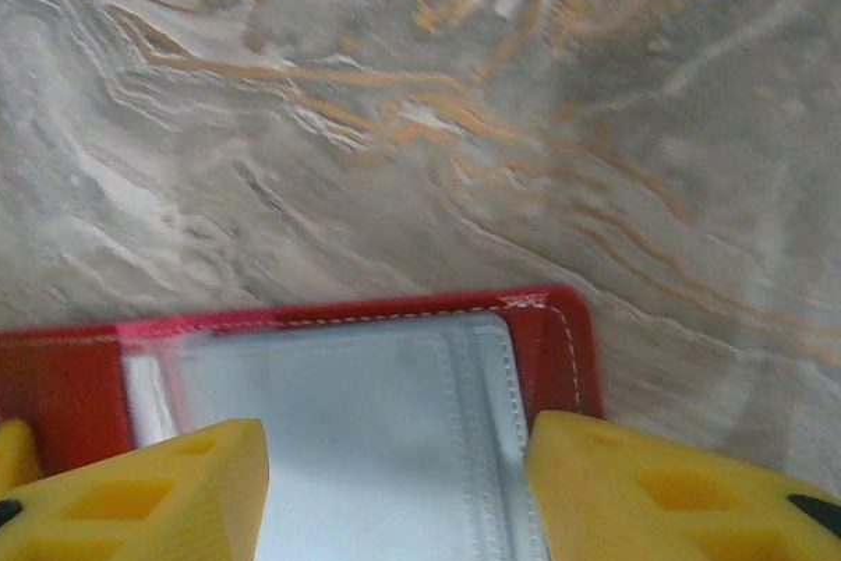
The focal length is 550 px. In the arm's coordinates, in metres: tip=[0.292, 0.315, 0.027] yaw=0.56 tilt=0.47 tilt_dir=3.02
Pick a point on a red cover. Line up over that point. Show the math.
Red cover: pixel (55, 377)
Where the gripper would land: (422, 414)
Error right in the image ≈ -0.096 m
Error up in the image ≈ -0.005 m (measured parallel to the ground, though from here the point appears above the landing spot)
Image right, in the arm's axes = (cos(yaw), sin(yaw)) = (cos(0.56), sin(0.56)) = (0.847, 0.531)
Image up, in the arm's axes = (-sin(yaw), cos(yaw)) = (-0.531, 0.847)
Move = error right * image right + error up * image up = -0.096 * (0.847, 0.531) + (-0.005) * (-0.531, 0.847) = (-0.079, -0.055) m
Goal = tip + move = (0.292, 0.315) + (-0.079, -0.055) = (0.213, 0.260) m
Length of the move = sqrt((-0.079)^2 + (-0.055)^2) = 0.096 m
Lined up to begin with (within 0.02 m)? 0.096 >= 0.02, so no
